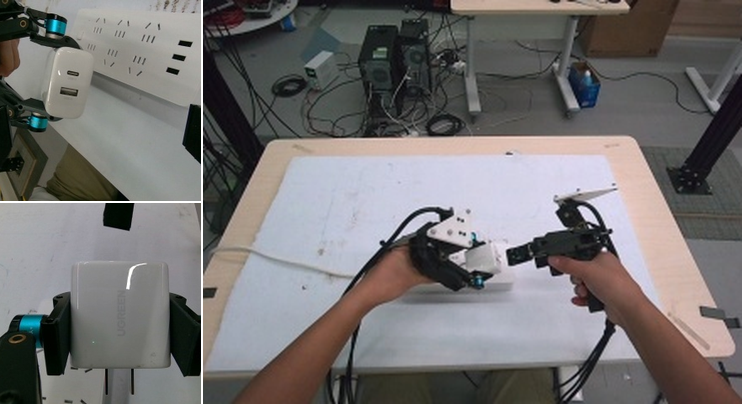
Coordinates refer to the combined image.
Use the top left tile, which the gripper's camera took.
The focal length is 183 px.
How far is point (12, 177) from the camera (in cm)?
198.4
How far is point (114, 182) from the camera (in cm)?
24.4
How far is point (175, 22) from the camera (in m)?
0.184
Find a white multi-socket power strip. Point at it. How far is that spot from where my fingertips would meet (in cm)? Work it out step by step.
Where the fingertips would meet: at (92, 110), depth: about 11.2 cm
White multi-socket power strip: at (159, 46), depth: about 19.3 cm
Ahead = object depth - fingertip depth = 19.3 - 11.2 = 8.1 cm
Right of the fingertips: about 7.8 cm
Down from the fingertips: about -6.4 cm
Straight-line distance = sqrt(ahead^2 + right^2 + down^2) = sqrt(8.1^2 + 7.8^2 + (-6.4)^2) = 12.9 cm
